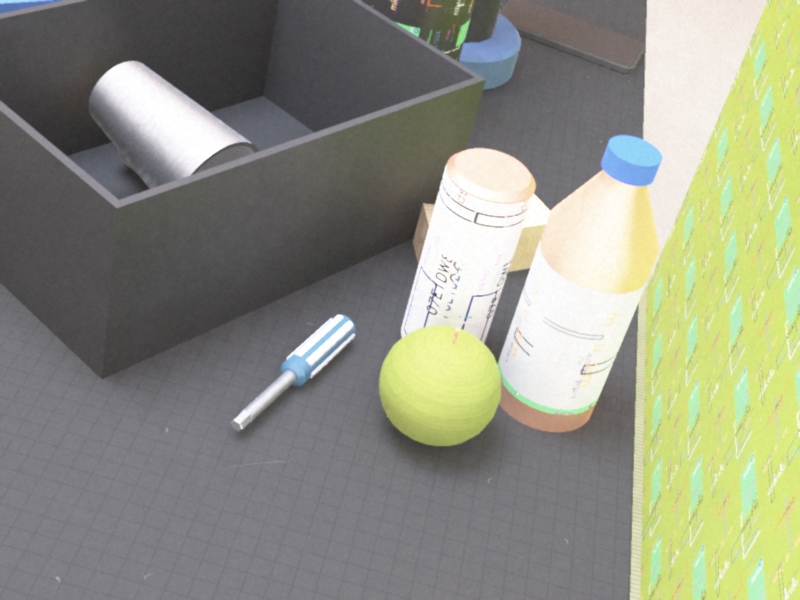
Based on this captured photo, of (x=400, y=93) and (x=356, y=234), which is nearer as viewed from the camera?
(x=356, y=234)

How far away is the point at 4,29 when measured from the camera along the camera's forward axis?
772 mm

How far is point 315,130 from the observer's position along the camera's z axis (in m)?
0.964

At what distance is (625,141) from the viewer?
2.227ft

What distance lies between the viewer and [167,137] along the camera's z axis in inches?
29.21

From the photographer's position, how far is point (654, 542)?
1.792m

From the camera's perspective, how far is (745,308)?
1.652 metres

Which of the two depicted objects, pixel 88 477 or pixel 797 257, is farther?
pixel 797 257

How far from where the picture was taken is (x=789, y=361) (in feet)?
4.614

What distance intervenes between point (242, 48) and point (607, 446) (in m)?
0.413

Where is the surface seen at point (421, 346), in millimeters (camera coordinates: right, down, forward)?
(12, 26, 698)

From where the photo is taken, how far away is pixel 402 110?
78.4 centimetres

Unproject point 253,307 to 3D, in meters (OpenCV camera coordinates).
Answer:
(-0.092, 0.005, 0.786)

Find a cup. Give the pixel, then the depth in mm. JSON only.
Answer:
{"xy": [161, 126], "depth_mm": 746}

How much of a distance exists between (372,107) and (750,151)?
1100 mm

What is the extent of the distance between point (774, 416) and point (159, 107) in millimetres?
898

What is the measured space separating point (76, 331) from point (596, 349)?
11.72 inches

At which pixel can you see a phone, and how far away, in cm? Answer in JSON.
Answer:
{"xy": [574, 36], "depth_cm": 119.1}

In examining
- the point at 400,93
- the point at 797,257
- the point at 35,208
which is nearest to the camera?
the point at 35,208
